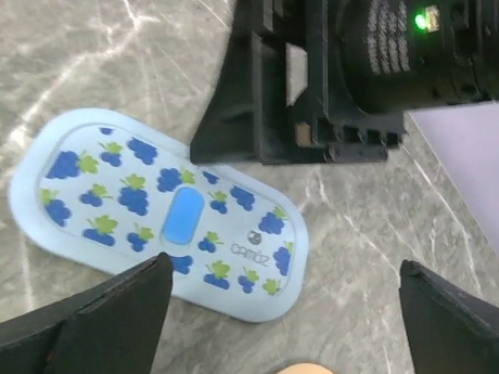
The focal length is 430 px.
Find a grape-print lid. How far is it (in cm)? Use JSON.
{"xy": [109, 193], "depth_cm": 25.2}
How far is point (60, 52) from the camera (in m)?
0.280
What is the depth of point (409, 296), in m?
0.136
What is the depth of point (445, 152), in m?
0.485
